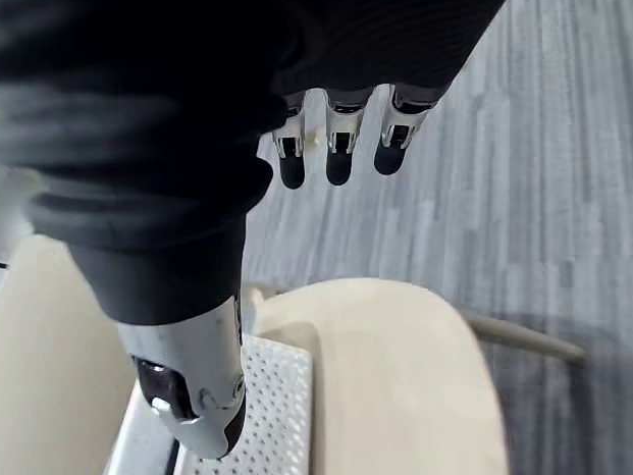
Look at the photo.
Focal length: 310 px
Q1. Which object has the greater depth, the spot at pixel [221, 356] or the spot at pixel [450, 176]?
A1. the spot at pixel [450, 176]

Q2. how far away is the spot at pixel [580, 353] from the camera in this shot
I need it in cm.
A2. approximately 50.3 cm

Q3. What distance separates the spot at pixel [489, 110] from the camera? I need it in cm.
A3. approximately 80.4 cm

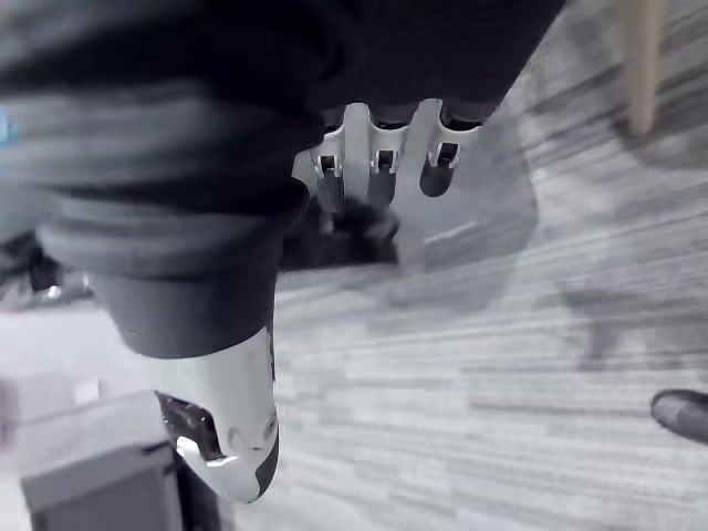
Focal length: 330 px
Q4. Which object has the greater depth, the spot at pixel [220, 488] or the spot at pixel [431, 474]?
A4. the spot at pixel [431, 474]

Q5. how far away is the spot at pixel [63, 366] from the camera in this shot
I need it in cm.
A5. approximately 143.8 cm

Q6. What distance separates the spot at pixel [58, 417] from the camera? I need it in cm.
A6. approximately 138.3 cm

